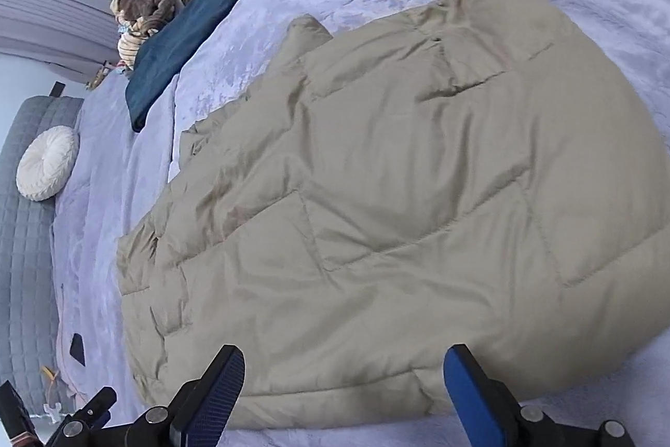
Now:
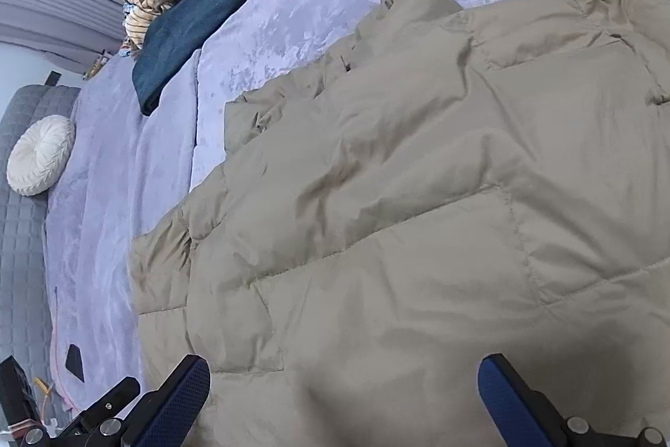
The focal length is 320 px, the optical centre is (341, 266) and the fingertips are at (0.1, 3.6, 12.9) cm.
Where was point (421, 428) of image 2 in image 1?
[258, 361]
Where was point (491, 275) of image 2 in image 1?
[288, 252]
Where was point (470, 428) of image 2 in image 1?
[286, 359]
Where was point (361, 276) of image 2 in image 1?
[224, 256]
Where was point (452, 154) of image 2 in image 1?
[268, 173]
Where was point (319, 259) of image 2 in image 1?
[212, 246]
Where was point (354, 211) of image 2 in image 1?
[225, 214]
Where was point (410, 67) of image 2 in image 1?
[261, 110]
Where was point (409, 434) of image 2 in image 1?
[252, 366]
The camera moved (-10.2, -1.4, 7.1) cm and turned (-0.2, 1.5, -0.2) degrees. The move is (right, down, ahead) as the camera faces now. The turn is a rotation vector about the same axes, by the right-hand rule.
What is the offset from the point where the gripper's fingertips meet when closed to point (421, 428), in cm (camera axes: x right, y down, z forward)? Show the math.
In image 1: (258, 361)
Lens distortion: too large to triangulate
Depth ~ 13.4 cm
Right of the camera ~ 3.8 cm
Down from the camera ~ 7.6 cm
Offset = (right, down, depth) - fingertips = (3.8, 7.6, 13.4) - (0.1, 3.6, 12.9) = (3.7, 4.0, 0.5) cm
Would the fingertips close on that exact spot? no
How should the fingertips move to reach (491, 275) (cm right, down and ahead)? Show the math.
In image 1: (288, 252)
Lens distortion: small
Without the rotation = (288, 252) rotated by (0.2, -1.5, 0.2) degrees = (279, 251)
Parallax in x = 279 - 491 = -212 px
Pixels from centre = 279 - 341 = -62 px
Depth = (focal length * move right - pixels from centre * move ahead) / parallax = (320 * (-10.2) - (-62) * 7.1) / (-212) = (-3264 - (-440.2)) / (-212) = -2823.8 / (-212) = 13.3 cm
Right of the camera ~ 6.7 cm
Down from the camera ~ 0.4 cm
Offset = (right, down, depth) - fingertips = (6.7, 0.4, 13.3) - (0.1, 3.6, 12.9) = (6.6, -3.2, 0.4) cm
Would the fingertips close on that exact spot? no
